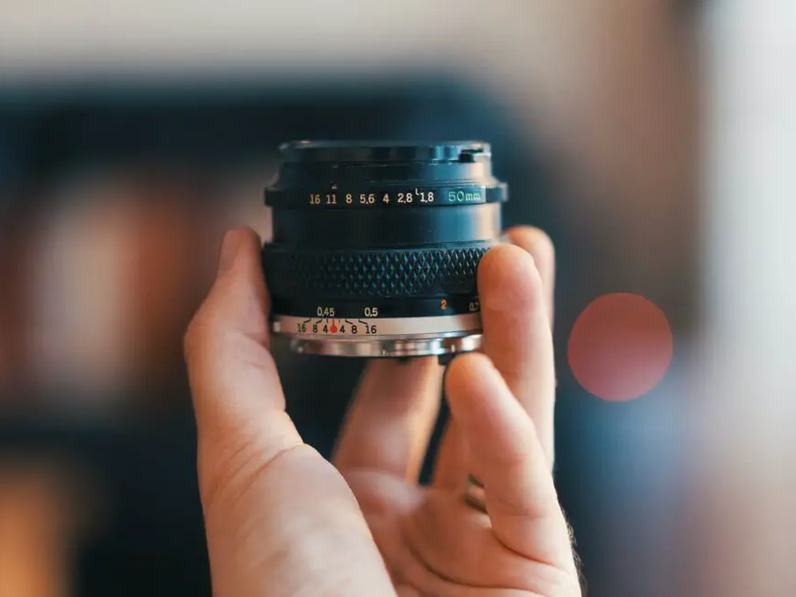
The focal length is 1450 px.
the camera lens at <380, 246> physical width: 2.3 inches.
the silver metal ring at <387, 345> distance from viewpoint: 14.0 inches.
